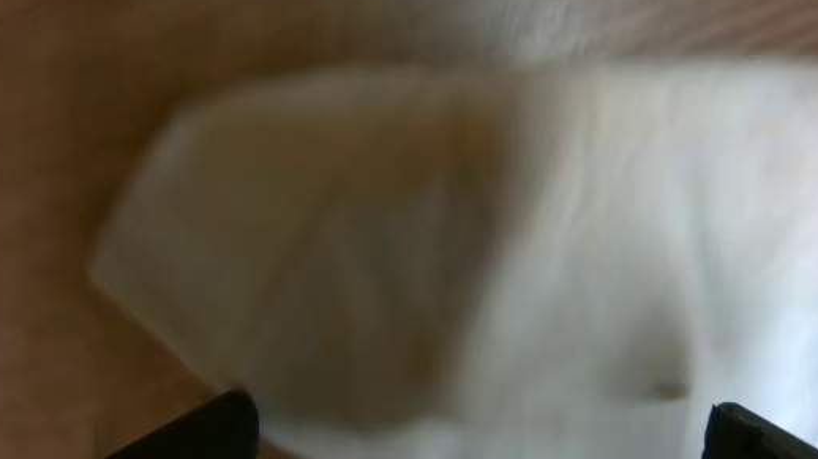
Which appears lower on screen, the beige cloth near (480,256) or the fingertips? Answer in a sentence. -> In the image, the fingertips appear lower than the beige cloth near (480,256).
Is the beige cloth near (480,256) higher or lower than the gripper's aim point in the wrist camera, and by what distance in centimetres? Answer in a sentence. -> The vertical component of the beige cloth near (480,256)'s offset from the gripper axis, in the wrist image, is 1.6 centimetres up.
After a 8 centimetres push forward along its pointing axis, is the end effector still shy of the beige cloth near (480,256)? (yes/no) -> no
